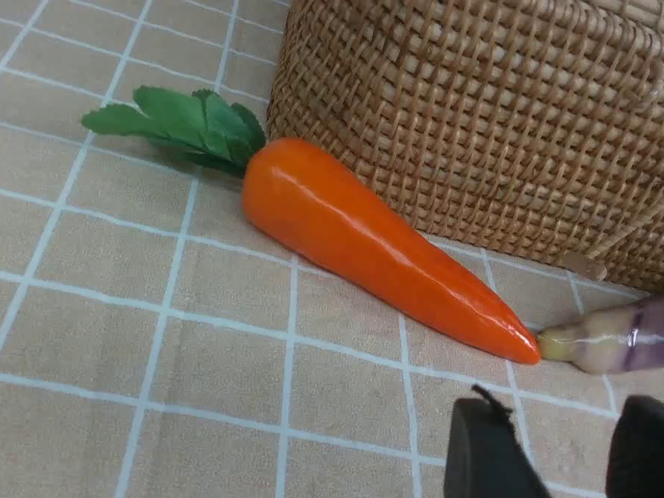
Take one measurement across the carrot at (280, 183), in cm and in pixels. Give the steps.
True span ≈ 19.9 cm
Edge pixels: (134, 96), (530, 333)
Span in pixels = √((530 - 134)² + (333 - 96)²) = 462 px
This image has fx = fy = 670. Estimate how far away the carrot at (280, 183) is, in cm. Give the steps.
Distance from the camera = focal length · true span / span in pixels = 670 · 19.9 / 462 = 28.9 cm
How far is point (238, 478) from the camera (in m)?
0.21
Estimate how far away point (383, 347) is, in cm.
27.6
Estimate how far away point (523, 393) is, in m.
0.28
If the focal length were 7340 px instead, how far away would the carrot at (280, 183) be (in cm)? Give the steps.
Distance from the camera = focal length · true span / span in pixels = 7340 · 19.9 / 462 = 316.2 cm
